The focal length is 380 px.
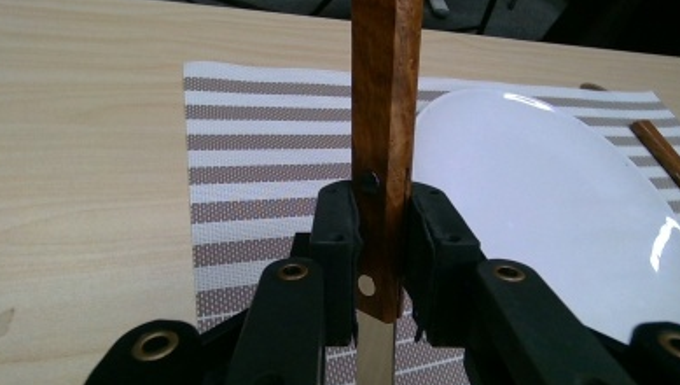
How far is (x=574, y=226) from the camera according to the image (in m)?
0.243

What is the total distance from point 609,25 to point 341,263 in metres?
1.602

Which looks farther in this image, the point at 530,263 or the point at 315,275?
the point at 530,263

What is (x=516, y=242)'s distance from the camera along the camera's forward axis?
0.223 meters

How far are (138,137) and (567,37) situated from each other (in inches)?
62.52

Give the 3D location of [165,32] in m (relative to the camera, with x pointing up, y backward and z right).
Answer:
(0.107, -0.255, -0.117)

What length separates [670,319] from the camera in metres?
0.210

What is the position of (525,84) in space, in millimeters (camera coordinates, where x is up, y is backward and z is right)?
(96, -335, 166)

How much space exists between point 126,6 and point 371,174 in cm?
25.7

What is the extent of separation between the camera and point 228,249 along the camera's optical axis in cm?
18.2

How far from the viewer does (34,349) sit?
5.60 inches

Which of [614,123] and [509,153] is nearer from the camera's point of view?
[509,153]

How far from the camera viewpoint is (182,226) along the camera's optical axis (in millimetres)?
183

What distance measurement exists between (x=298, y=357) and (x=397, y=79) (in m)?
0.061

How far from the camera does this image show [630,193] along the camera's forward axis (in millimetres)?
265

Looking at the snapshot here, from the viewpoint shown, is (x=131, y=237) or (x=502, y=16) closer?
(x=131, y=237)

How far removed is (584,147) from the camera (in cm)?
28.0

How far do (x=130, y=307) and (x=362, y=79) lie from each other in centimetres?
13.7

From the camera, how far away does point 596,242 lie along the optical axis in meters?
0.240

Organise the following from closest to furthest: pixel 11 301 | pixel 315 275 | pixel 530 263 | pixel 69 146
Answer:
pixel 315 275, pixel 11 301, pixel 69 146, pixel 530 263

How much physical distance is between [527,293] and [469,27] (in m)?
1.827

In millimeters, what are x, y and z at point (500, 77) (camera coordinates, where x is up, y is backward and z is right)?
(101, -331, 142)

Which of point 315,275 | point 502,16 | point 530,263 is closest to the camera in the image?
point 315,275
